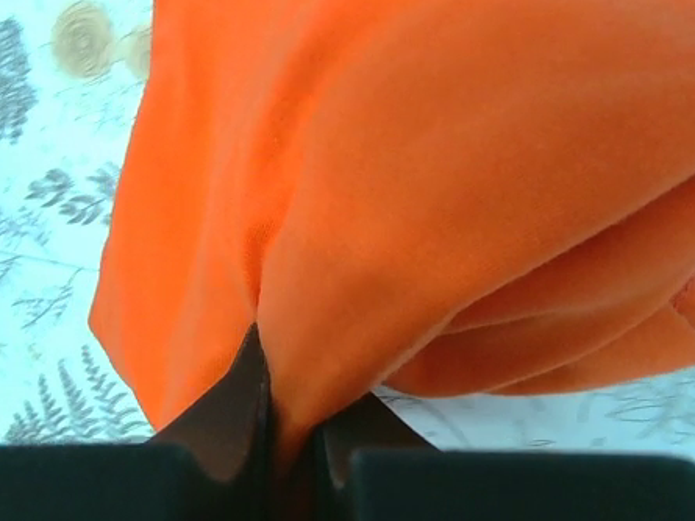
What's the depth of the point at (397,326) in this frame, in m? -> 0.097 m
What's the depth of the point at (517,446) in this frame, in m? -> 0.242 m
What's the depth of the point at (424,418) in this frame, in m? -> 0.253 m
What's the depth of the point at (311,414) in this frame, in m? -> 0.094 m
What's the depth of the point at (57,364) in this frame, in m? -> 0.312 m
